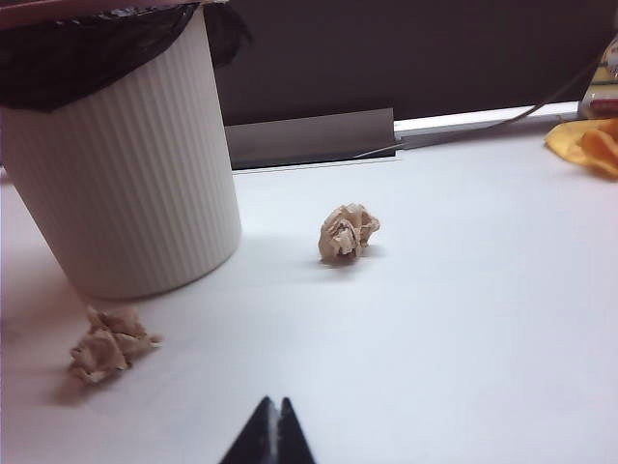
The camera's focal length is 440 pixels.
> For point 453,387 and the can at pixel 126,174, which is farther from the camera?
The can at pixel 126,174
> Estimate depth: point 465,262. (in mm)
408 millimetres
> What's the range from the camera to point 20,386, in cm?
34.4 centimetres
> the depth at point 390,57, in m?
0.746 metres
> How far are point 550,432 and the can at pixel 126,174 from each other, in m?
0.351 metres
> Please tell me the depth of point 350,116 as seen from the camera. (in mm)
765 millimetres
